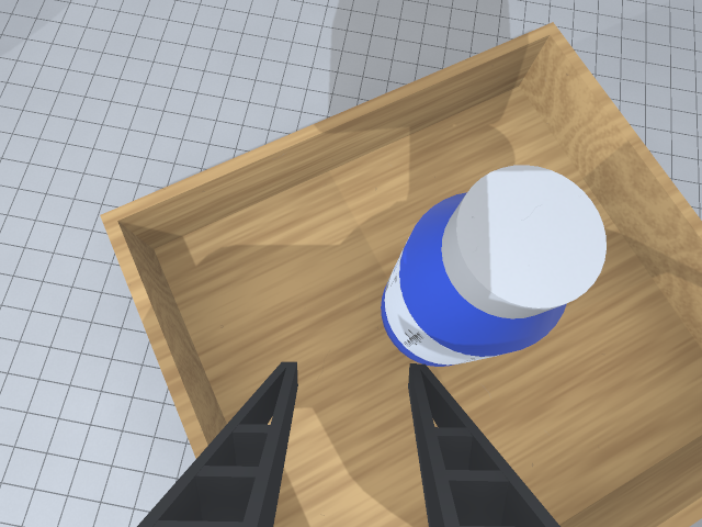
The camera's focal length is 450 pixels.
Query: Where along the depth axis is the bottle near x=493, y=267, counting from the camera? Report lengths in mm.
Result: 88
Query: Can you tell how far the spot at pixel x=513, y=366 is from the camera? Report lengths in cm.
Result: 17.0
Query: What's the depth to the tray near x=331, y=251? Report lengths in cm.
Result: 17.9
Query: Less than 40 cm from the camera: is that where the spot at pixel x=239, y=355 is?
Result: Yes
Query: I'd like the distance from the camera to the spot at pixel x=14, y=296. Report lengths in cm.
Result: 17.3
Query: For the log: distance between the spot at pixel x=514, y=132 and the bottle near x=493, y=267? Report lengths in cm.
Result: 13.0
